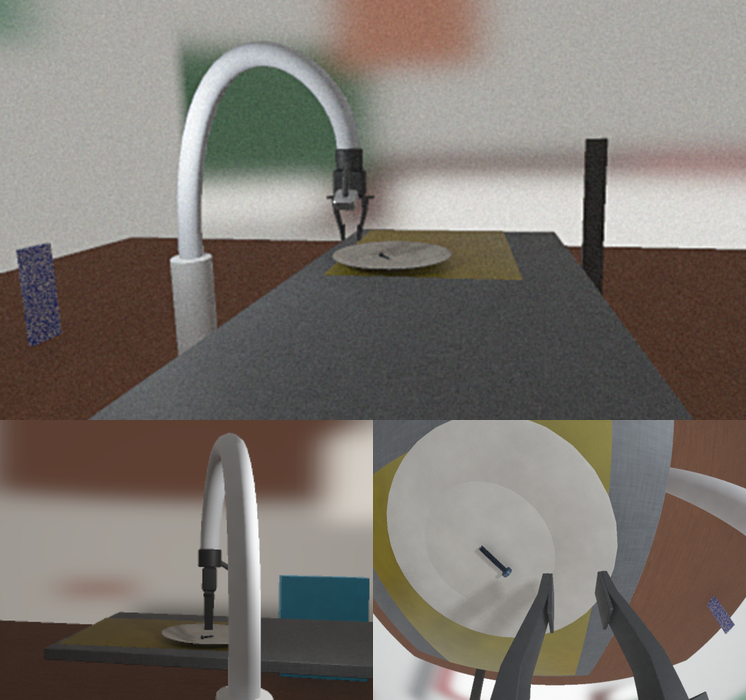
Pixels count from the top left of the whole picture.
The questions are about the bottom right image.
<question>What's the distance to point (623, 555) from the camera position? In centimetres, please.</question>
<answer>16.6 cm</answer>
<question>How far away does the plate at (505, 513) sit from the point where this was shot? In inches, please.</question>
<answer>5.3 in</answer>
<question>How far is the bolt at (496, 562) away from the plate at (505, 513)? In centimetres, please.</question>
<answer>4.9 cm</answer>
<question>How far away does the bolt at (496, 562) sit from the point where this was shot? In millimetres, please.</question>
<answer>153 mm</answer>
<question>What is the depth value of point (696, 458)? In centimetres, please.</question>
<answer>77.7 cm</answer>
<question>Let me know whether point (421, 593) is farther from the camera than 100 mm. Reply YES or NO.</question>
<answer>YES</answer>
